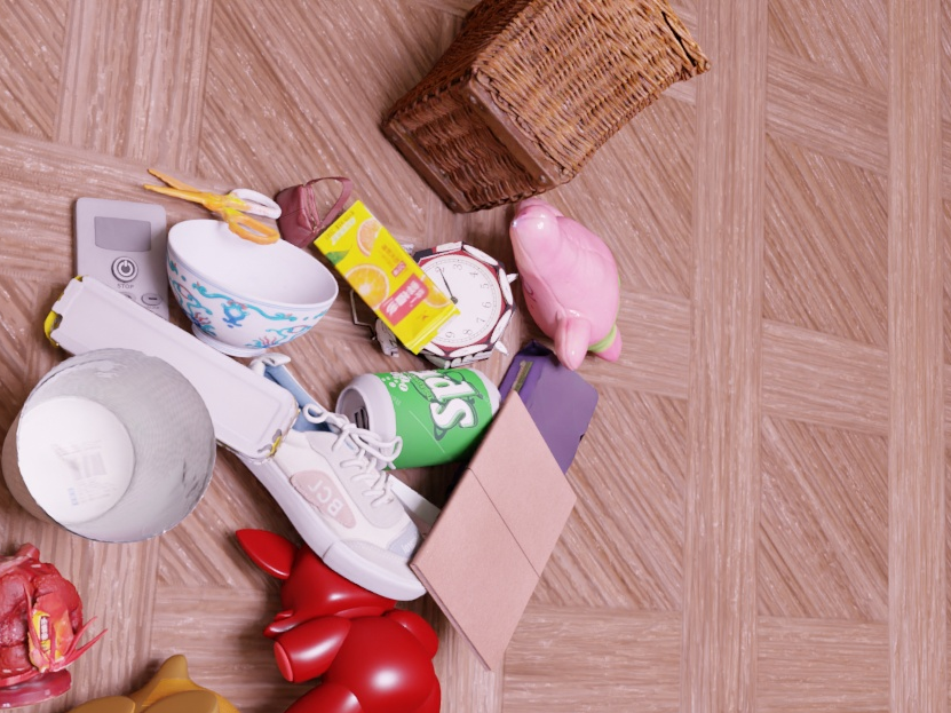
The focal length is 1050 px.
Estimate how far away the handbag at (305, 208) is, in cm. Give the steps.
Opposite edges: (274, 198), (349, 198)
Real size across the view ≈ 6.5 cm
Size in pixels = 349 - 274 = 75 px
Distance from the camera = focal length * real size / size in pixels = 1050 * 6.5 / 75 = 91.0 cm
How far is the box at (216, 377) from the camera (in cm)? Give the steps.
Opposite edges: (56, 302), (284, 434)
Real size across the view ≈ 20.6 cm
Size in pixels = sqrt((284 - 56)^2 + (434 - 302)^2) = 263 px
Distance from the camera = focal length * real size / size in pixels = 1050 * 20.6 / 263 = 82.2 cm
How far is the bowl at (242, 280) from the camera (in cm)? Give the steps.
Opposite edges: (170, 285), (338, 285)
Real size across the view ≈ 14.1 cm
Size in pixels = 338 - 170 = 168 px
Distance from the camera = focal length * real size / size in pixels = 1050 * 14.1 / 168 = 88.1 cm
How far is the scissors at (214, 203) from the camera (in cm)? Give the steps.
Opposite edges: (147, 170), (280, 237)
Real size across the view ≈ 12.9 cm
Size in pixels = sqrt((280 - 147)^2 + (237 - 170)^2) = 149 px
Distance from the camera = focal length * real size / size in pixels = 1050 * 12.9 / 149 = 90.9 cm
